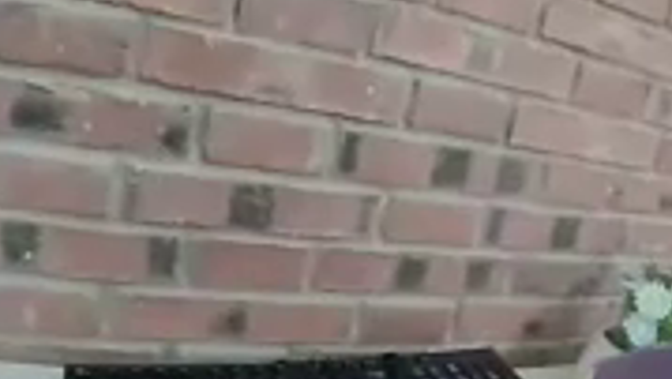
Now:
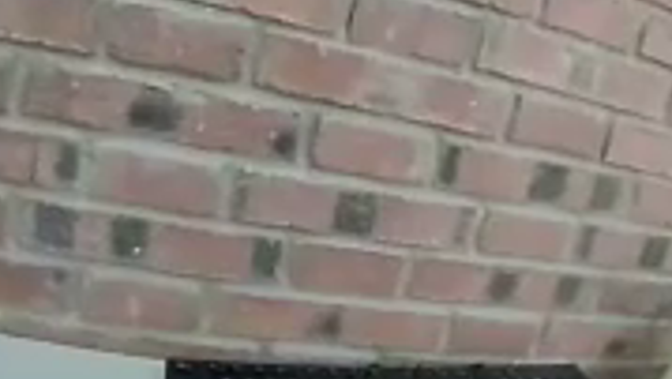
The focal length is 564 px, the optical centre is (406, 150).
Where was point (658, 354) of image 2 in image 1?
[576, 333]
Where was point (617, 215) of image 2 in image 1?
[526, 197]
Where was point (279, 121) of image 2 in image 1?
[168, 116]
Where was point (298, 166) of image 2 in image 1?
[190, 161]
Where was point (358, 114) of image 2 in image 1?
[250, 105]
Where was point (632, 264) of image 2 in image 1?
[544, 245]
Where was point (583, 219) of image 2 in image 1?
[491, 203]
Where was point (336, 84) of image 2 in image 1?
[225, 75]
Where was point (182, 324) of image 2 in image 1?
[80, 329]
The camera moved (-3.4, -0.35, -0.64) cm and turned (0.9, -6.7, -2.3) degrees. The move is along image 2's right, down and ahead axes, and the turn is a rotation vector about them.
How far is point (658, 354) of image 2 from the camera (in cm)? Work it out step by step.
Match in image 1: (576, 333)
Lens distortion: too large to triangulate
Estimated depth ≈ 69.6 cm
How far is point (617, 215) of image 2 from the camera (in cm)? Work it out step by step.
Match in image 1: (526, 197)
Lens distortion: too large to triangulate
Estimated depth ≈ 61.1 cm
